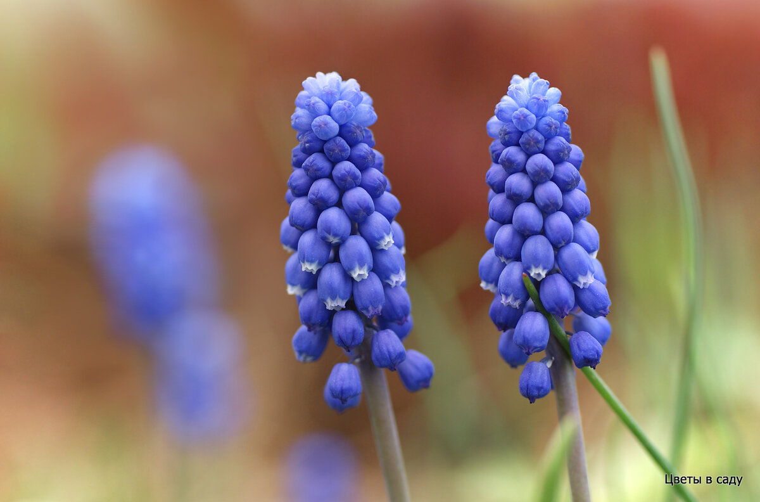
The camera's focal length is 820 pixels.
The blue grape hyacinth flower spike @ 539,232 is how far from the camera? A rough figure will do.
11 cm
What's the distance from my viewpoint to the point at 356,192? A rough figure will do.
11 cm
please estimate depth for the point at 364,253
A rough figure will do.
12 cm
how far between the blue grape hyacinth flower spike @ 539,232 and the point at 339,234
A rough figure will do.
3 cm
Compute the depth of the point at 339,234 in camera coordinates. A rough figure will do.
11 cm
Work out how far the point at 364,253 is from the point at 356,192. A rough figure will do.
1 cm
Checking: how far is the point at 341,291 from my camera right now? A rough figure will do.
12 cm
